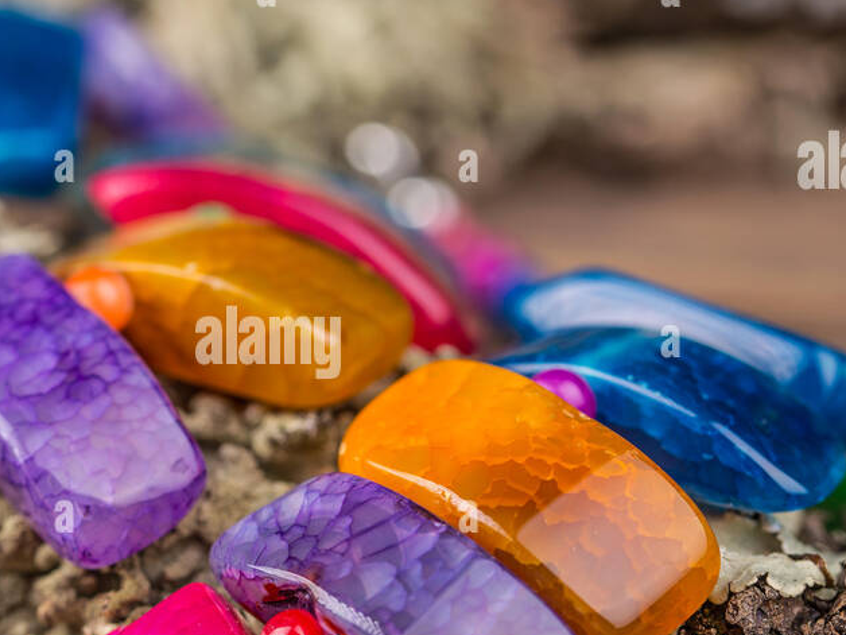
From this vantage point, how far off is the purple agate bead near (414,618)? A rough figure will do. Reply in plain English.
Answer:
Maybe 103 mm.
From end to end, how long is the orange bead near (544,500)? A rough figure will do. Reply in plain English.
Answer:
I'd put the orange bead near (544,500) at 22 mm.
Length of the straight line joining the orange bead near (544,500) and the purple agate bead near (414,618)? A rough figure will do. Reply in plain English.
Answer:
It's about 11 mm.
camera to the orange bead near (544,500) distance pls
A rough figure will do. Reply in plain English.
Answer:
Estimated at 108 mm.
